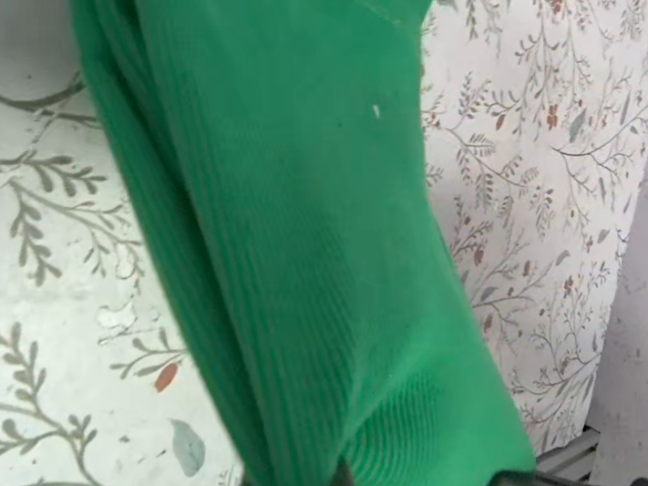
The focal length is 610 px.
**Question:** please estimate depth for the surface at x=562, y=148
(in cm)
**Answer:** 46.1 centimetres

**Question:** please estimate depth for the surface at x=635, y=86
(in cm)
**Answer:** 55.8 centimetres

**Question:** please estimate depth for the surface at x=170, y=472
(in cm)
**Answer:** 24.8 centimetres

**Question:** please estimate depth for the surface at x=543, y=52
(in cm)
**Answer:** 39.9 centimetres

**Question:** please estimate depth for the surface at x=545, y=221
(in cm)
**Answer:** 47.1 centimetres

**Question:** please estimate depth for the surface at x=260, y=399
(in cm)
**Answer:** 9.7 centimetres

